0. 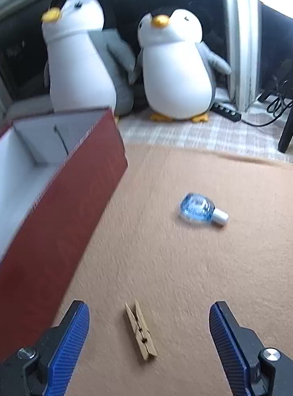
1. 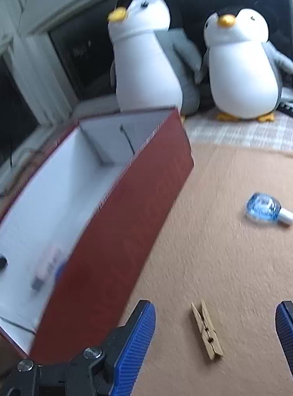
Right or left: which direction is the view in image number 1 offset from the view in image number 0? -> Left.
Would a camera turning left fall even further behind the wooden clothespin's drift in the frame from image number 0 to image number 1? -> Yes.
